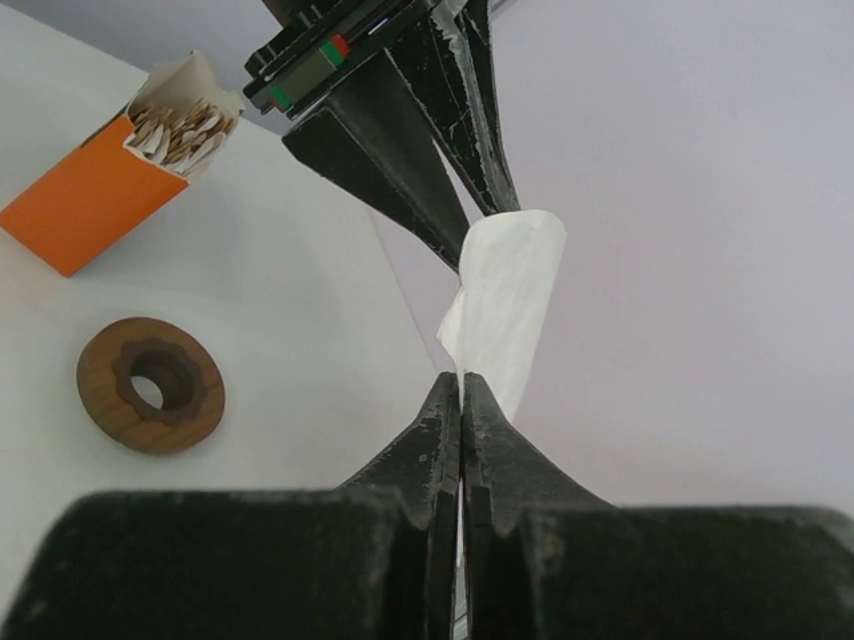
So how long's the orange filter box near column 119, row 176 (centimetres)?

18 centimetres.

